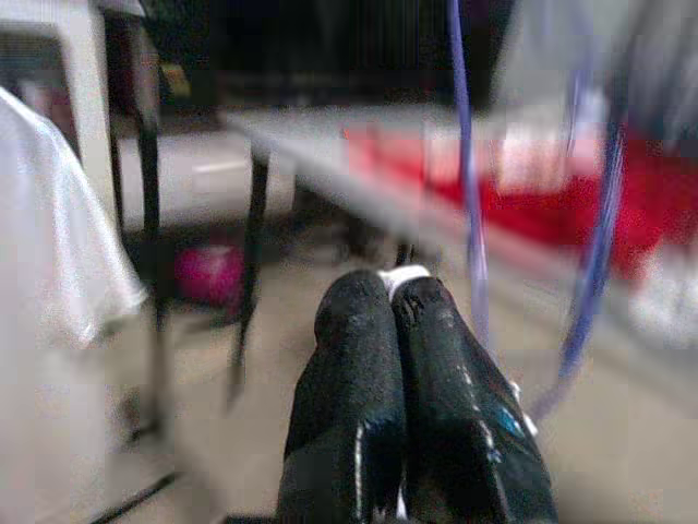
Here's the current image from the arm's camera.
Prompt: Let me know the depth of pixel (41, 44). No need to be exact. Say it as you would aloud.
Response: Thirty-three inches.

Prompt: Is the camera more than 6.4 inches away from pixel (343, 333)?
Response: No.

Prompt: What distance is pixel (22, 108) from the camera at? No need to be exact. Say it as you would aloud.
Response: Eighteen inches.

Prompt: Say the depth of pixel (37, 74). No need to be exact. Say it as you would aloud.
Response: Thirty-four inches.

